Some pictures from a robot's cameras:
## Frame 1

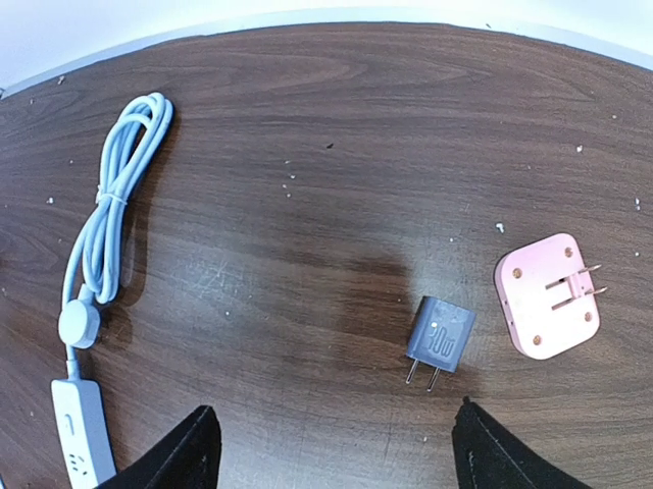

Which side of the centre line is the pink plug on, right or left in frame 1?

right

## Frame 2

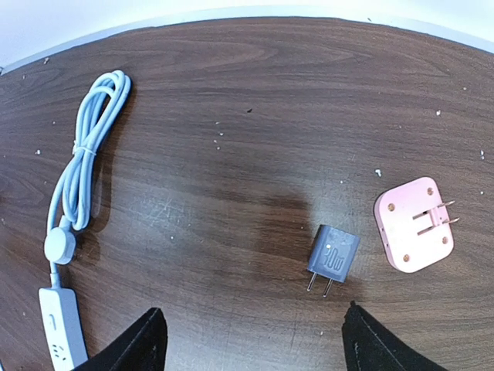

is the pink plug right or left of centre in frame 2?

right

